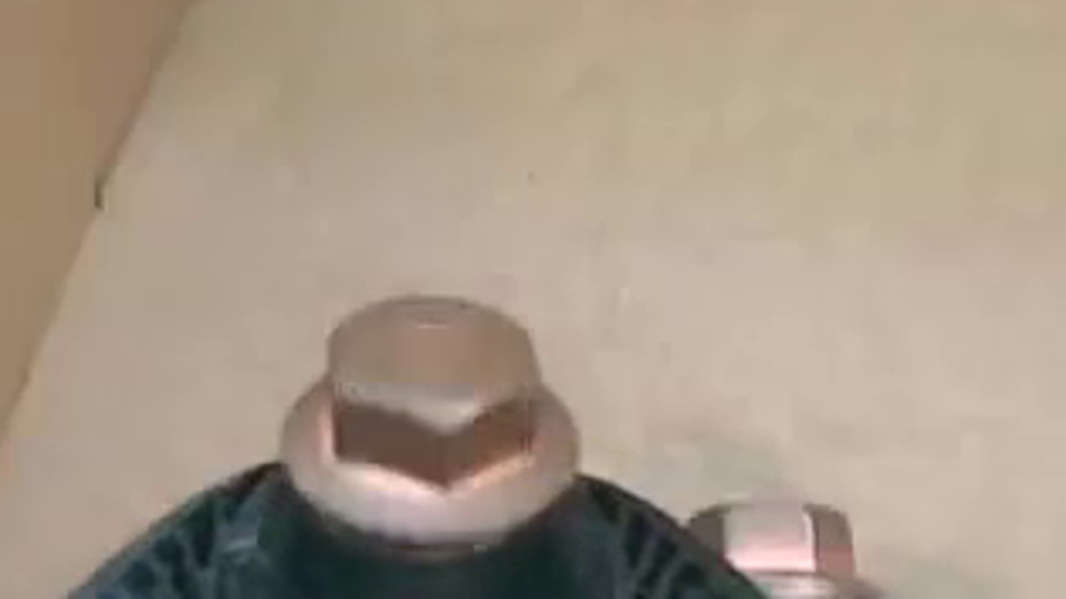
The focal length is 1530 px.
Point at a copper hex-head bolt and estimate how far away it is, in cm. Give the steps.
Pixel: (428, 441)
Opposite edges: (359, 311), (482, 545)
Size in the image = √((482 - 359)² + (545 - 311)²) = 264 px
True size ≈ 1.9 cm
Depth = focal length × true size / size in the image = 1530 × 1.9 / 264 = 11.0 cm
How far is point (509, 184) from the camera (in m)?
0.196
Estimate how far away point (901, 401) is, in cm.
17.4
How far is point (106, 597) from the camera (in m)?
0.103
